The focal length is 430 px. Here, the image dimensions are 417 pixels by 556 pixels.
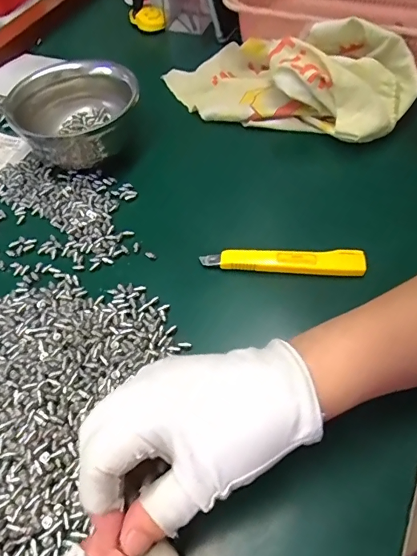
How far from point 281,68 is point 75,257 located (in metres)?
0.270

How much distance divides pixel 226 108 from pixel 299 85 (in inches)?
3.53

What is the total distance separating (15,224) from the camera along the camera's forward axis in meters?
0.400

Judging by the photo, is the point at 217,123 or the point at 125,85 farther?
the point at 217,123

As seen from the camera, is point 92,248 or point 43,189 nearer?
point 92,248

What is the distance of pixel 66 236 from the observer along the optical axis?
0.385 m

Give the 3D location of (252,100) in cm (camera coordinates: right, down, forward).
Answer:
(4.8, -19.5, 48.2)

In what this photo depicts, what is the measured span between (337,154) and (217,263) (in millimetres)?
202

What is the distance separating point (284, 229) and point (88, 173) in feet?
0.841

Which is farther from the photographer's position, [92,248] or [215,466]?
[92,248]

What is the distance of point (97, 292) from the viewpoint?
0.349 m

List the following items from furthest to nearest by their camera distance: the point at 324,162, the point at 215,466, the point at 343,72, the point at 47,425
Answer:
the point at 324,162 > the point at 343,72 > the point at 47,425 > the point at 215,466

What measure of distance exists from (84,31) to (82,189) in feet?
1.091

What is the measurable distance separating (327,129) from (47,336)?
0.334 meters

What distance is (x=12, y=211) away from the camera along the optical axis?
409mm

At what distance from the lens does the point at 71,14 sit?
0.630 meters

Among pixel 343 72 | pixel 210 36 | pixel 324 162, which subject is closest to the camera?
pixel 343 72

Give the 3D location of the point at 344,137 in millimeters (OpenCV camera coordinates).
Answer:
(135, -139, 438)

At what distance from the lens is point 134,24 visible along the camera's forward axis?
618 millimetres

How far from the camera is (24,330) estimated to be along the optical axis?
1.055 ft

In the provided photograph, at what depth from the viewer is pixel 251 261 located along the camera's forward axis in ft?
1.142

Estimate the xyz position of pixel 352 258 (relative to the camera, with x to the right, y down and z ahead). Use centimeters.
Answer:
(11.5, -1.5, 34.8)

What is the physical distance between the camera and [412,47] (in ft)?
1.449
